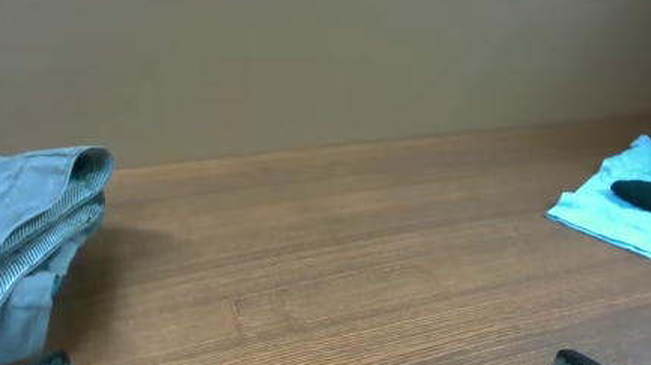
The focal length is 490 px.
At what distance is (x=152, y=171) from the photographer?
57.9 centimetres

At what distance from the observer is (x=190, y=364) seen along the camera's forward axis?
1.055 feet

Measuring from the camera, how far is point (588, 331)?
36.7cm

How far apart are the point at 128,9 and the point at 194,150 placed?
0.177 metres

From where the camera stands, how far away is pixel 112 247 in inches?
17.26

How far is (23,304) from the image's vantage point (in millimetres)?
283

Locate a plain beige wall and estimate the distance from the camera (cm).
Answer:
[316,35], 60.1 cm

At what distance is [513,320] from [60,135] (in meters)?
0.503

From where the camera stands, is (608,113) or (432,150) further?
(608,113)

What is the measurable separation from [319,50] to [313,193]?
0.185m

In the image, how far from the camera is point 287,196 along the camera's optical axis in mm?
540

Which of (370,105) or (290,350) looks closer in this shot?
(290,350)

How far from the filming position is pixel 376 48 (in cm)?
63.7

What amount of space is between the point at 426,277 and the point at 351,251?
7.3cm

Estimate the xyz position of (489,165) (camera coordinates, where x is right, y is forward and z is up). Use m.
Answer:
(0.214, 0.642, 0.021)

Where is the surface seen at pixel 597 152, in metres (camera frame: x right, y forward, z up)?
(0.389, 0.702, 0.043)

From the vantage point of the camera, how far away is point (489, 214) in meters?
0.525

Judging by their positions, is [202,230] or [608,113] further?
[608,113]
